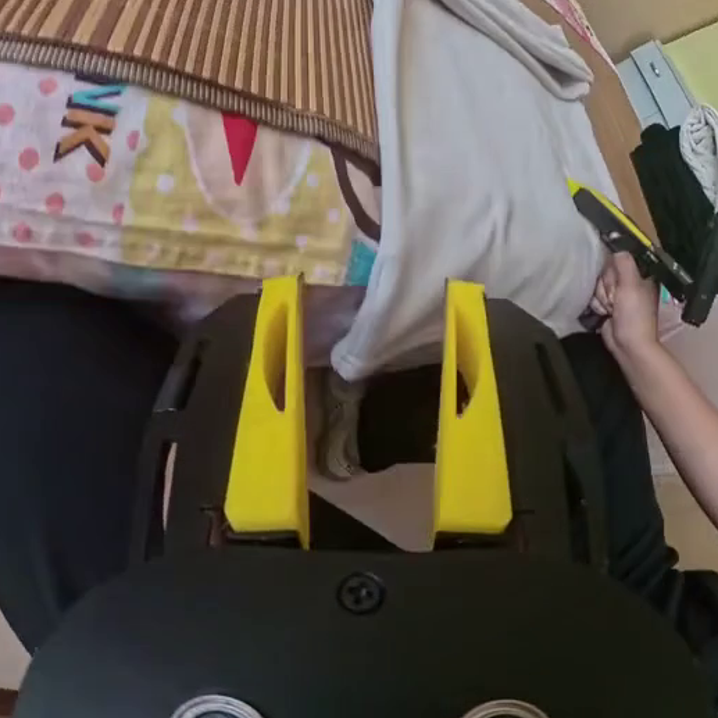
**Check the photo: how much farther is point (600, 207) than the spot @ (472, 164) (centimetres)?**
roughly 8.6 centimetres

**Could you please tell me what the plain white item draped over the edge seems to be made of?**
Soft fabric

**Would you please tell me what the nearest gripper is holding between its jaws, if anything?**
Nothing, its jaws are open

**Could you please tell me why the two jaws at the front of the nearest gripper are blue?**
The jaws of the nearest gripper are actually yellow, not blue.

